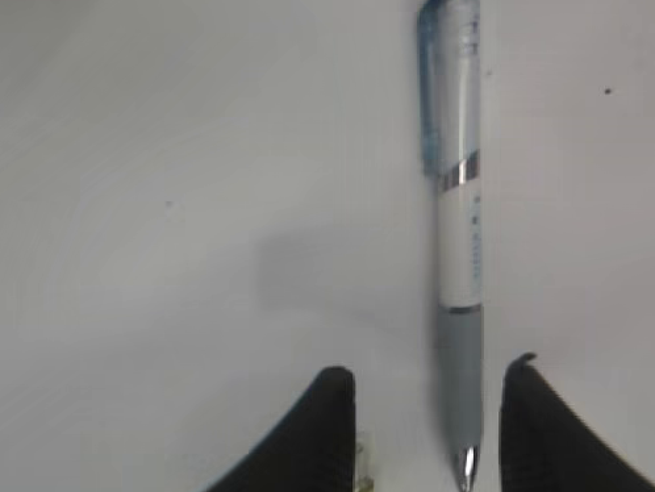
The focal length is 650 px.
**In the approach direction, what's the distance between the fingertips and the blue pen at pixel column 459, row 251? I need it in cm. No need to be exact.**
6 centimeters

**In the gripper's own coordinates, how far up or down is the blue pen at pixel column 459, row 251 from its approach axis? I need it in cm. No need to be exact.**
1 centimeter up

